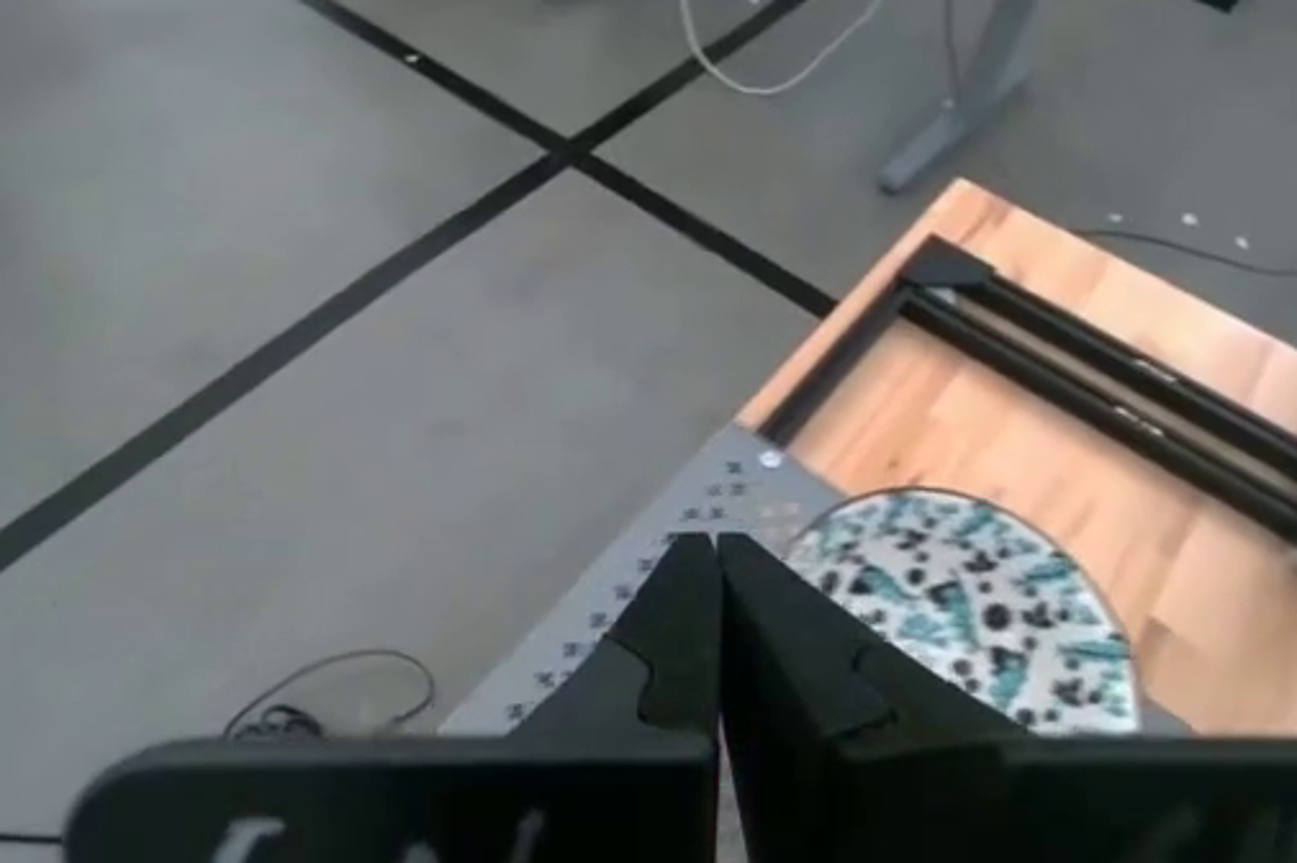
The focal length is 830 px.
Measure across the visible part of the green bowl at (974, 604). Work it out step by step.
Actual size ≈ 10.7 cm
Opposite edges: (846, 504), (1139, 709)
Size in the image = √((1139 − 846)² + (709 − 504)²) = 358 px
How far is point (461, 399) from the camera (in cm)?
158.6
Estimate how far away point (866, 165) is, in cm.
208.0
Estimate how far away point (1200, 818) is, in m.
0.035
